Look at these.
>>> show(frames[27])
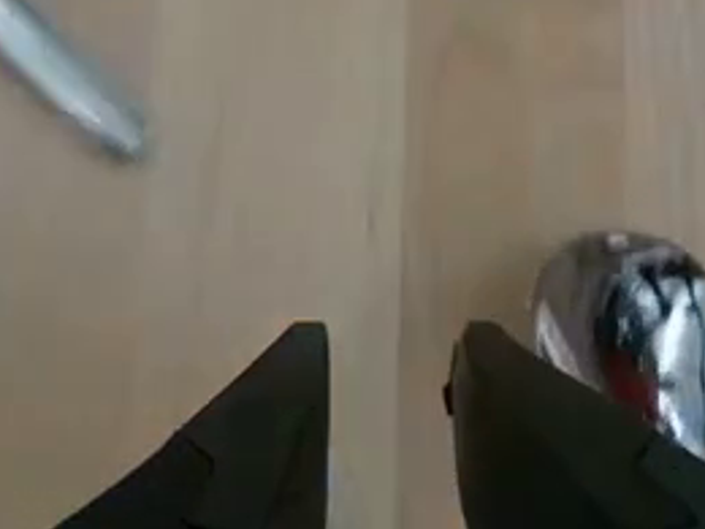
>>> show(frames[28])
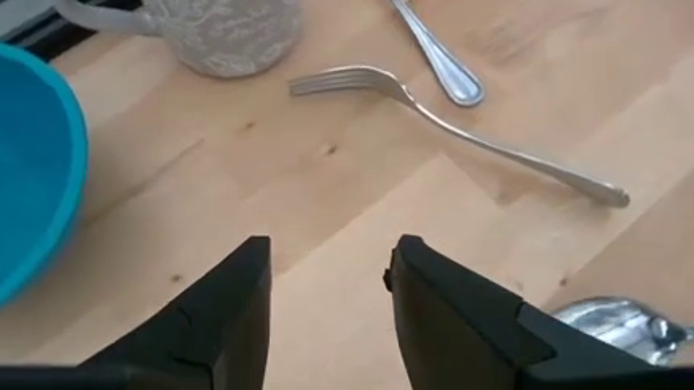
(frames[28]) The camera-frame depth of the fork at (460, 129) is 30.7 centimeters.
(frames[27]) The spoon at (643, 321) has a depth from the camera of 15.1 centimeters.
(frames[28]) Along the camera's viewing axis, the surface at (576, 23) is 34.3 centimeters out.
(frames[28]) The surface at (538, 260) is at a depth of 28.5 centimeters.
